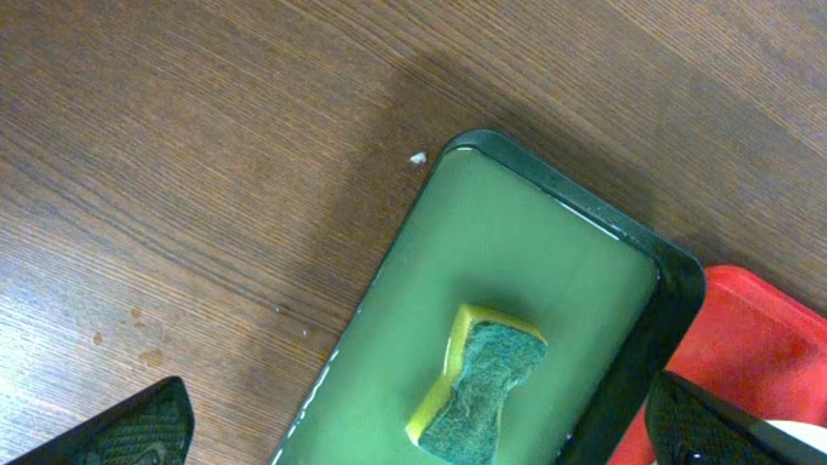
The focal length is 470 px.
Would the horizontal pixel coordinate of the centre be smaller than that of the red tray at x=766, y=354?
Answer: yes
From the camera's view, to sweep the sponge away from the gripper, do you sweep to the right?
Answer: yes
